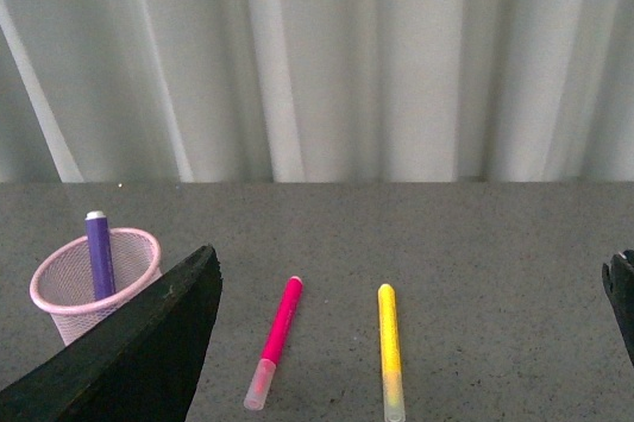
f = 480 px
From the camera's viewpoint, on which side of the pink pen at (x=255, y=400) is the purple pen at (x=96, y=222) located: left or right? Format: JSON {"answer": "left"}
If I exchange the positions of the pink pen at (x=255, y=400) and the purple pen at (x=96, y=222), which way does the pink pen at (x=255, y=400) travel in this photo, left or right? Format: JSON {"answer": "left"}
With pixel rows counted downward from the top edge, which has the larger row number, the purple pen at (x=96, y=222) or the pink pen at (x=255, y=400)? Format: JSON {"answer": "the pink pen"}
